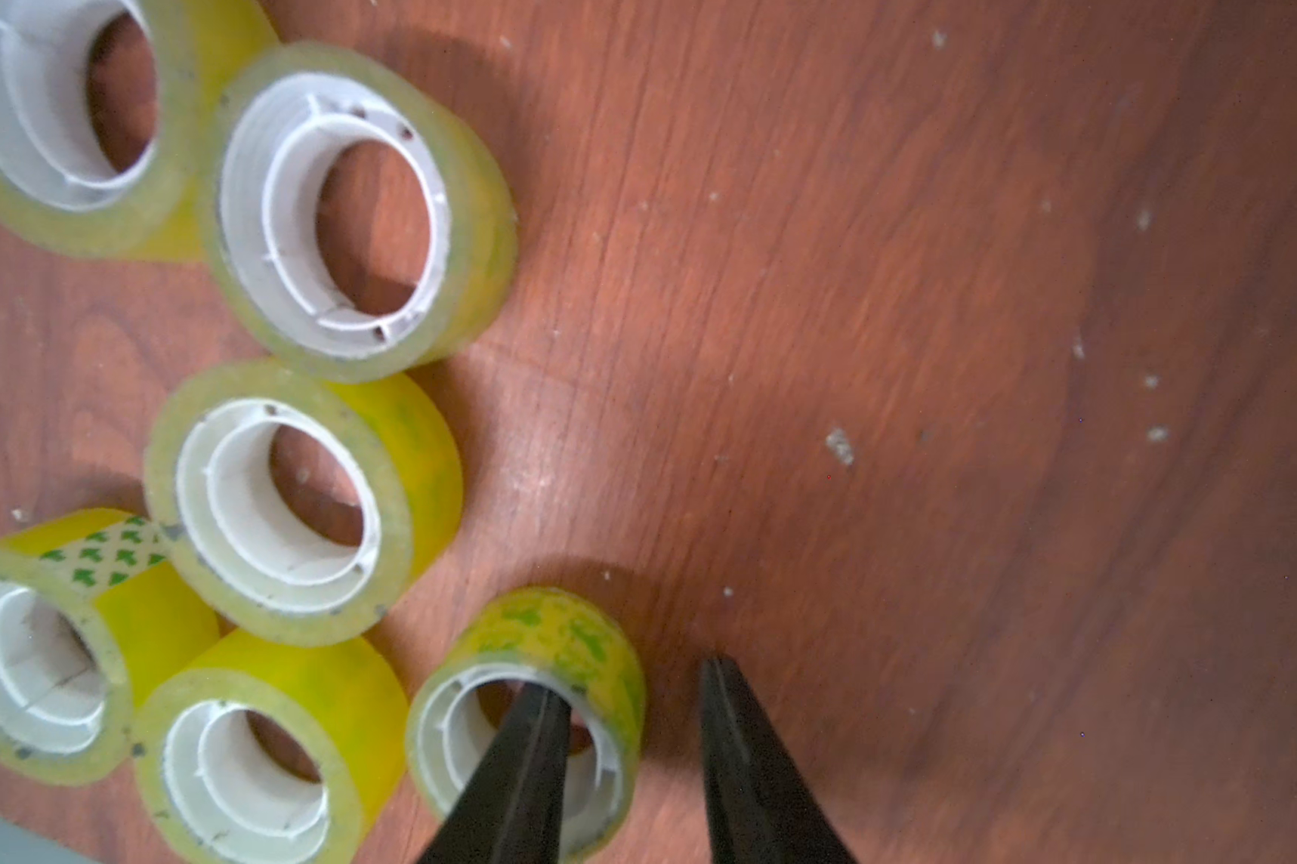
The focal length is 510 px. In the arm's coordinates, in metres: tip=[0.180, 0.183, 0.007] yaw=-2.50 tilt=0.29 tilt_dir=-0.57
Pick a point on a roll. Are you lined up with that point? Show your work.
Roll: pixel (90, 610)
Spot straight below the gripper: (647, 695)
Gap right in the image ~ -0.099 m
Gap up in the image ~ 0.016 m
Image right, in the arm's axes = (cos(yaw), sin(yaw)) = (cos(-2.50), sin(-2.50)) = (-0.801, -0.598)
Image up, in the arm's axes = (-sin(yaw), cos(yaw)) = (0.598, -0.801)
Move = gap right * image right + gap up * image up = -0.099 * (-0.801, -0.598) + 0.016 * (0.598, -0.801) = (0.089, 0.046) m
Target = tip + move = (0.180, 0.183) + (0.089, 0.046) = (0.269, 0.229) m
Distance to move = sqrt(0.089**2 + 0.046**2) = 0.100 m
Lined up (within 0.02 m)? 0.100 >= 0.02, so no
